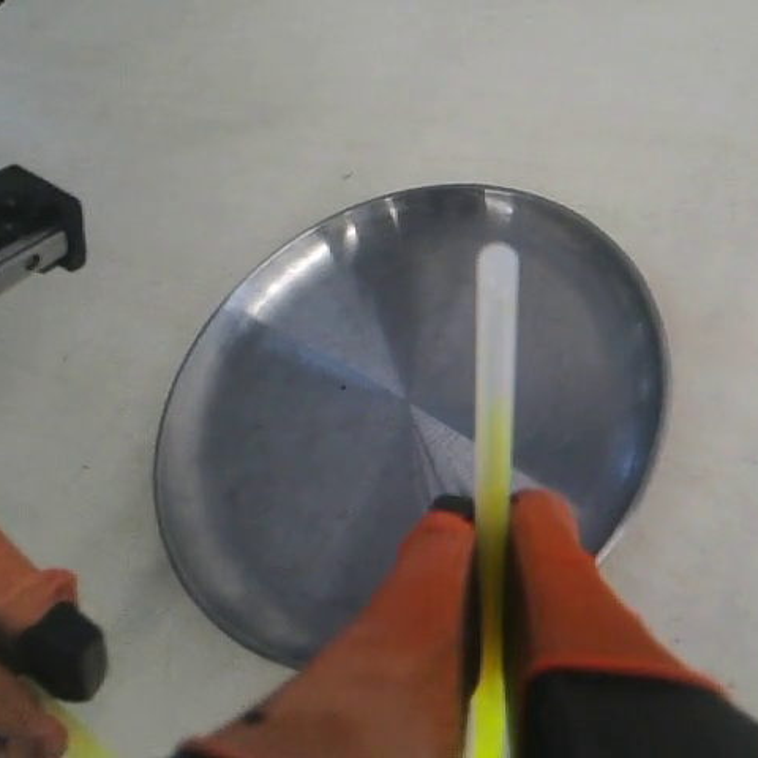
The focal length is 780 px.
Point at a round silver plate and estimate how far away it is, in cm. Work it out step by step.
Pixel: (316, 425)
Opposite edges: (156, 500), (656, 311)
Apparent span = sqrt((656 - 156)^2 + (500 - 311)^2) = 535 px
Physical span: about 25.6 cm
Depth = focal length * physical span / apparent span = 780 * 25.6 / 535 = 37.3 cm
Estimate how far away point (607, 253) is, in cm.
38.3
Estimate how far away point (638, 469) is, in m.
0.33
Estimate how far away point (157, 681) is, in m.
0.35
